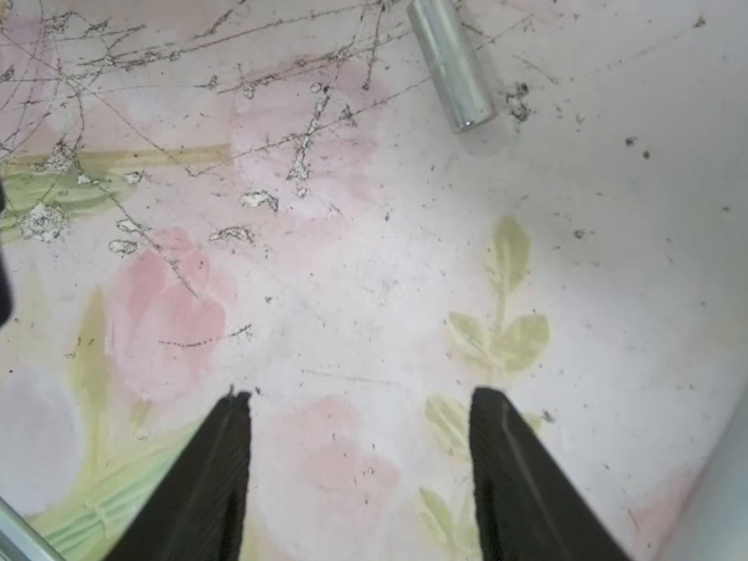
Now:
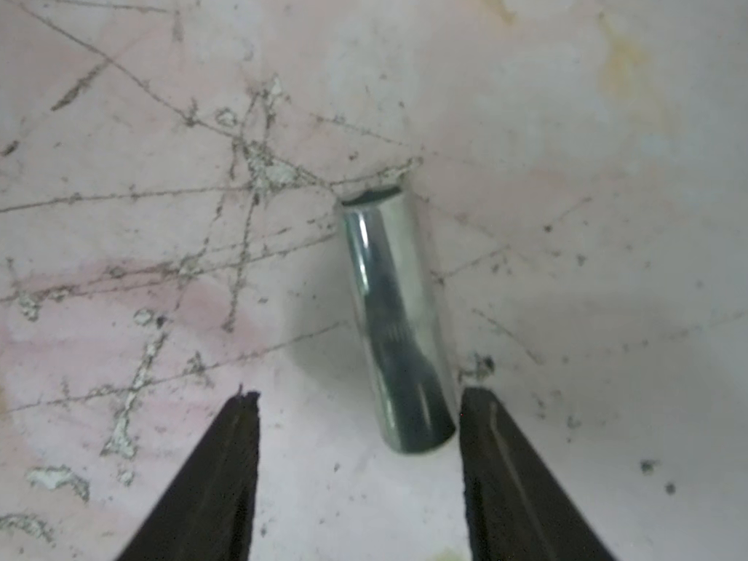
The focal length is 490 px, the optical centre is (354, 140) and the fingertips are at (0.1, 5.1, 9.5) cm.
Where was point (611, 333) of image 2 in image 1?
[598, 58]
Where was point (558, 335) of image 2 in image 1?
[566, 64]
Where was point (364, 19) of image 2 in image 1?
out of view
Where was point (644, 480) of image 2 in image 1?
[629, 151]
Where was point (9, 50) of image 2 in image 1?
out of view
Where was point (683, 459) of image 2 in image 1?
[653, 134]
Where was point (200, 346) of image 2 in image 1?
[349, 101]
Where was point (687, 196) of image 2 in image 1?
out of view
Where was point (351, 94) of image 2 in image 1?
out of view
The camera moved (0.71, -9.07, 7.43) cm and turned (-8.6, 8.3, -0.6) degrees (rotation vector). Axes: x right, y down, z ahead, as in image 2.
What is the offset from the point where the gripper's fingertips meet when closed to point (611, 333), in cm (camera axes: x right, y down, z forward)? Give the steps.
Match in image 1: (598, 58)
Lens distortion: small
With the camera's turn undone = (598, 58) rotated by (8.6, -8.3, 0.6) degrees = (523, -11)
Parallax in y = -11 - 333 = -344 px
Pixels from centre = -11 - 140 = -151 px
Depth = (focal length * move down - pixels from centre * move ahead) / parallax = (490 * (-9.07) - (-151) * 7.43) / (-344) = (-4444.3 - (-1121.93)) / (-344) = -3322.37 / (-344) = 9.7 cm
Right of the camera ≈ 5.1 cm
Down from the camera ≈ 3.6 cm
Offset = (right, down, depth) - fingertips = (5.1, 3.6, 9.7) - (0.1, 5.1, 9.5) = (5.0, -1.5, 0.2) cm
Between the fingers? no
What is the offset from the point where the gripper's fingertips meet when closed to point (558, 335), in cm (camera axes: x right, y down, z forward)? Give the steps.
Match in image 1: (566, 64)
Lens distortion: small
With the camera's turn undone = (566, 64) rotated by (8.6, -8.3, 0.6) degrees = (493, -6)
Parallax in y = -6 - 335 = -341 px
Pixels from centre = -6 - 140 = -146 px
Depth = (focal length * move down - pixels from centre * move ahead) / parallax = (490 * (-9.07) - (-146) * 7.43) / (-341) = (-4444.3 - (-1084.78)) / (-341) = -3359.52 / (-341) = 9.9 cm
Right of the camera ≈ 4.1 cm
Down from the camera ≈ 3.7 cm
Offset = (right, down, depth) - fingertips = (4.1, 3.7, 9.9) - (0.1, 5.1, 9.5) = (4.0, -1.4, 0.4) cm
Between the fingers? maybe
